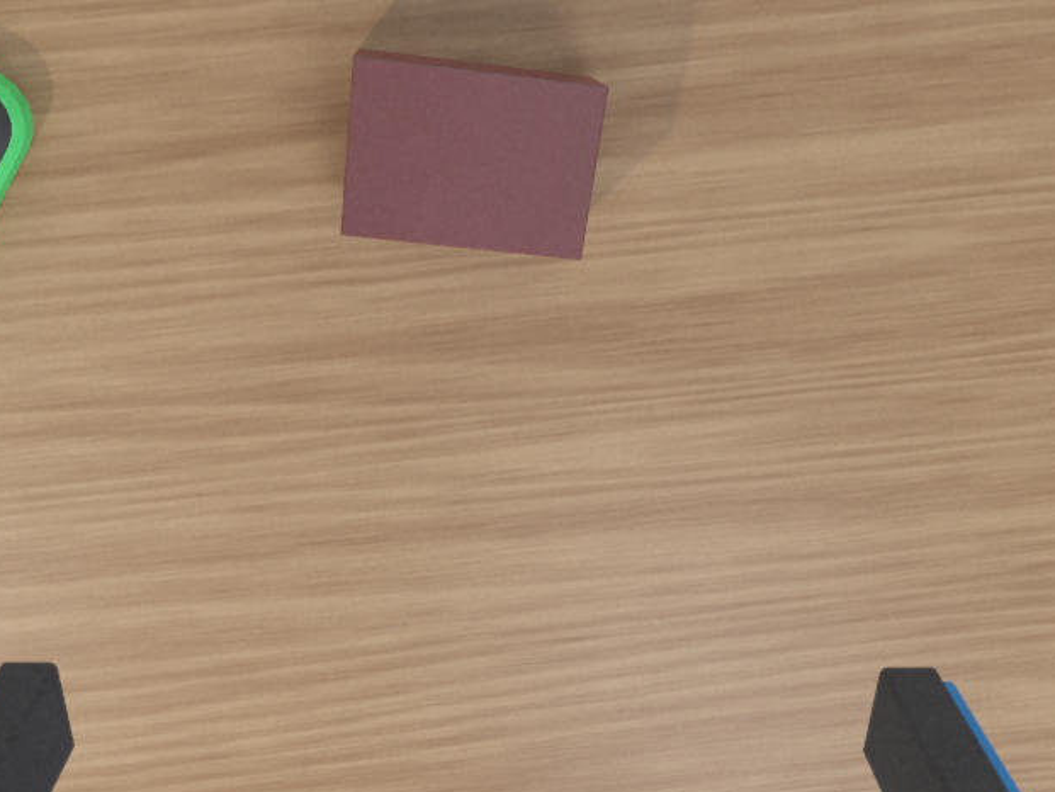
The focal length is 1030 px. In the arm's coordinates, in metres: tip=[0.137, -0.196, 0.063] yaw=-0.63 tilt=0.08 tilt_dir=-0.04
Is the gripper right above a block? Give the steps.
Block: pixel (471, 153)
Where the gripper would land: (443, 394)
Gap right in the image ≈ 0.006 m
Gap up in the image ≈ 0.060 m
Image right, in the arm's axes = (cos(yaw), sin(yaw)) = (cos(-0.63), sin(-0.63)) = (0.808, -0.589)
Image up, in the arm's axes = (-sin(yaw), cos(yaw)) = (0.589, 0.808)
Move = gap right · image right + gap up · image up = 0.006 · (0.808, -0.589) + 0.060 · (0.589, 0.808) = (0.040, 0.045) m
New position = tip + move = (0.137, -0.196) + (0.040, 0.045) = (0.177, -0.151) m
Length of the move = √(0.040² + 0.045²) = 0.060 m
Lined up (within 0.02 m)? 0.060 ≥ 0.02, so no
